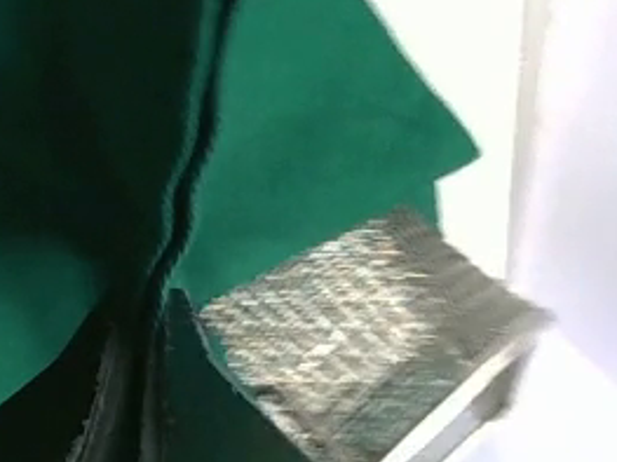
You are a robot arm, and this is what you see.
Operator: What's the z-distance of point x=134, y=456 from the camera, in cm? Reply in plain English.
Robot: In this image, the depth of point x=134, y=456 is roughly 9.3 centimeters.
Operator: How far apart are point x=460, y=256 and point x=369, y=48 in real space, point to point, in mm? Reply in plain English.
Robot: Going straight from point x=460, y=256 to point x=369, y=48 covers 67 millimeters.
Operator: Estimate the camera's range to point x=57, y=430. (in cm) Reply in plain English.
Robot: From the lens, point x=57, y=430 is about 8.6 centimeters away.
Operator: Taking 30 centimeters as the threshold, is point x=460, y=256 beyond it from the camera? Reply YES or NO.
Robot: NO.
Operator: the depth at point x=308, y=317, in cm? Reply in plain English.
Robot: From where the picture was taken, point x=308, y=317 is about 23.8 centimeters away.
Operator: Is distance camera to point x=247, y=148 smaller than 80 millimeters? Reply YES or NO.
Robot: NO.
